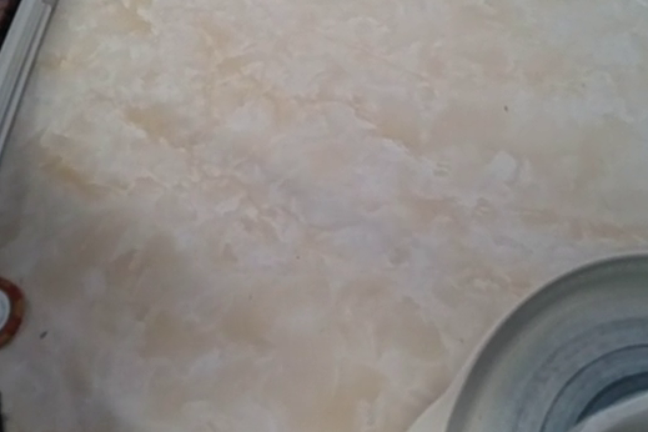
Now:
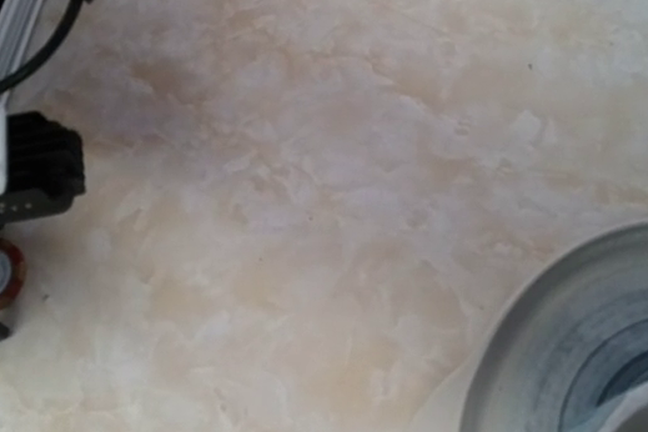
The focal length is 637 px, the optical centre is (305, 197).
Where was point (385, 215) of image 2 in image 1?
[368, 253]
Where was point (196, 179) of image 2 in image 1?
[188, 220]
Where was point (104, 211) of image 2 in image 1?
[99, 251]
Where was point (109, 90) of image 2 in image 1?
[103, 134]
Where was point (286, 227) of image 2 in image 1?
[274, 266]
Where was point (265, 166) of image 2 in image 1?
[254, 208]
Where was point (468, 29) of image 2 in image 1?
[447, 73]
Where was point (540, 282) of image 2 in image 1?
[515, 316]
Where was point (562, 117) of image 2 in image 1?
[537, 157]
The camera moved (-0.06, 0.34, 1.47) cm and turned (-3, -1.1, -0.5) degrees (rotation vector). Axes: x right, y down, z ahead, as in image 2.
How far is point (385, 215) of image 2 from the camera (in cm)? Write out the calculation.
In image 1: (368, 253)
Lens distortion: small
Without the rotation = (368, 253) rotated by (3, 1.1, 0.5) degrees = (380, 220)
Shift in x = 380 - 385 = -5 px, too small to triangulate
Depth by eye ≈ 29.2 cm
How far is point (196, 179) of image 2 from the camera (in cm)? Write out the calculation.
In image 1: (188, 220)
Lens distortion: small
Without the rotation = (188, 220) rotated by (3, 1.1, 0.5) degrees = (201, 186)
Shift in y = 186 - 179 = 7 px, too small to triangulate
Depth by eye ≈ 31.6 cm
